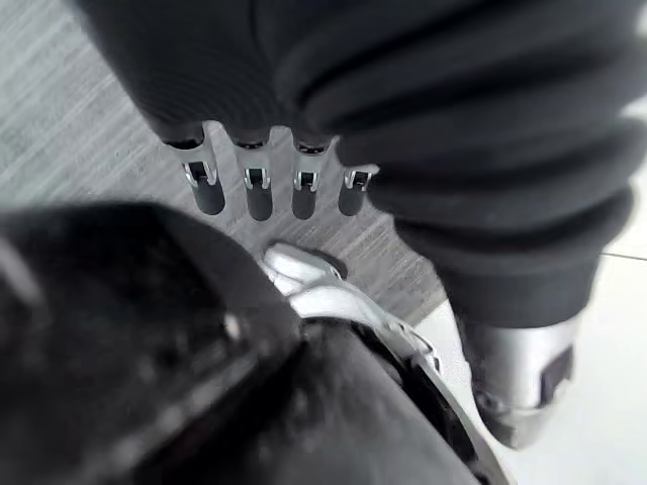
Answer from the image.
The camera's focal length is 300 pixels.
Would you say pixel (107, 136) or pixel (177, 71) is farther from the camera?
Pixel (107, 136)

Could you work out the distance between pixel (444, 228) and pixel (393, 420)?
0.042 m

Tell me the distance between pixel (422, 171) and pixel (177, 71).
0.064 m

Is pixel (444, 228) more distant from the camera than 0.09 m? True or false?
False

